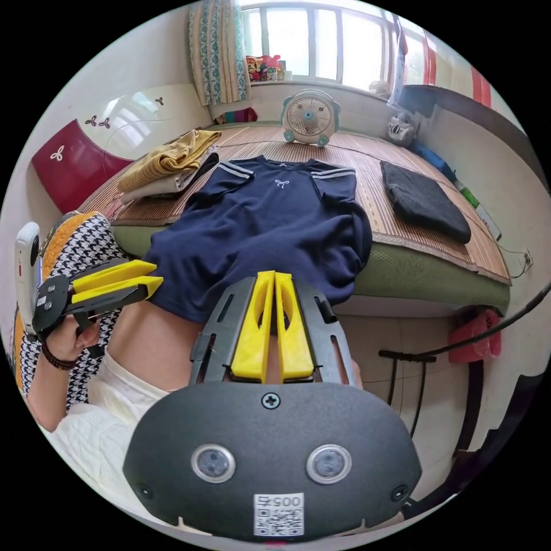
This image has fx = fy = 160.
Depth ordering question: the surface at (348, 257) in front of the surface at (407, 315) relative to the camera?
yep

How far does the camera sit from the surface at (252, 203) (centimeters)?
40.5 cm.

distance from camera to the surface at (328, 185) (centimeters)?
It's about 44.6 cm away.

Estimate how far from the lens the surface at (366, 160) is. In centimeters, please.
About 60.0 cm from the camera.

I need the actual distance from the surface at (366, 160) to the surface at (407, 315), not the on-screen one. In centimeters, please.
86.4 cm or so.

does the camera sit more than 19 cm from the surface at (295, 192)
yep

